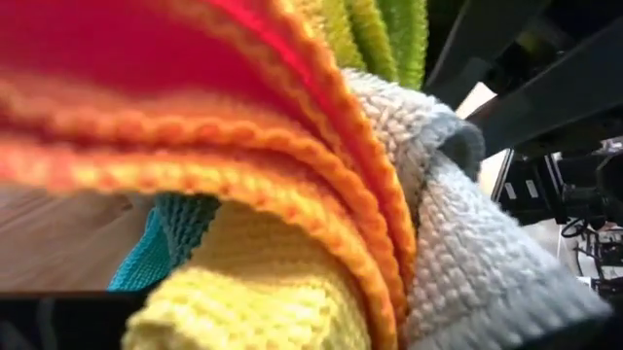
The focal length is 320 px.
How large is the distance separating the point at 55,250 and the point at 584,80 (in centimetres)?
20.1

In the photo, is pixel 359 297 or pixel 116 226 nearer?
pixel 359 297

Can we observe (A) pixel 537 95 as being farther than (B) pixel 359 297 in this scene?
Yes

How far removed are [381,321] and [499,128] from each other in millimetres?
74

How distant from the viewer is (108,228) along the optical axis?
147 mm

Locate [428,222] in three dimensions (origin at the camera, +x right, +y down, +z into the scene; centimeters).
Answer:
(2.4, 0.9, 6.6)

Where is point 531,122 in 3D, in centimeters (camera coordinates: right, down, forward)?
(6.7, -1.7, 9.7)

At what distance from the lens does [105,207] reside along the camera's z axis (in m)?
0.147

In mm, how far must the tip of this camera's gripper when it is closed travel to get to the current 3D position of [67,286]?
121

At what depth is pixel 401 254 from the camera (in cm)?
6.9

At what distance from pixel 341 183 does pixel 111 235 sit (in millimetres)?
133

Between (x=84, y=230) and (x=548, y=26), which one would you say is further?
(x=84, y=230)

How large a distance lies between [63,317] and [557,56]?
126mm

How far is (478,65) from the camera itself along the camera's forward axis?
3.87 inches

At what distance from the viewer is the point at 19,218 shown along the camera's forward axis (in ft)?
0.416

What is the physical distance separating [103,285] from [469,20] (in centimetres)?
17.9

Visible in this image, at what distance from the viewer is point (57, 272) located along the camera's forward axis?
13.2 centimetres

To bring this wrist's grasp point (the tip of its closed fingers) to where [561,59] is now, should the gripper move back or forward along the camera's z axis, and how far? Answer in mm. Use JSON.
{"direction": "back", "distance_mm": 21}

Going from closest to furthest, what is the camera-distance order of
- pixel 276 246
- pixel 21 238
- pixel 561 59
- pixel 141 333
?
pixel 141 333 < pixel 276 246 < pixel 561 59 < pixel 21 238

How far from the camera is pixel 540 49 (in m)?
0.096

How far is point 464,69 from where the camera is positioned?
10.1 centimetres

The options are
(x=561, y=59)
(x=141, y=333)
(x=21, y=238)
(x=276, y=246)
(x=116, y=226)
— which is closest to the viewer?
(x=141, y=333)

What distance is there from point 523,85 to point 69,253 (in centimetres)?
18.5

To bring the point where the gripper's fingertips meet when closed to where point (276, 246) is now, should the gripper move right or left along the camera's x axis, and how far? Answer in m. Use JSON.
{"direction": "left", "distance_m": 0.017}

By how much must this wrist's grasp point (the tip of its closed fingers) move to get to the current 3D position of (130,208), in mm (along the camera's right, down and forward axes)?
(-100, -4, 44)

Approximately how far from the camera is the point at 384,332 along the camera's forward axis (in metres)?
0.062

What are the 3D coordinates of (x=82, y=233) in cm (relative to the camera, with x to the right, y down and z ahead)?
(-10.4, 2.5, 14.0)
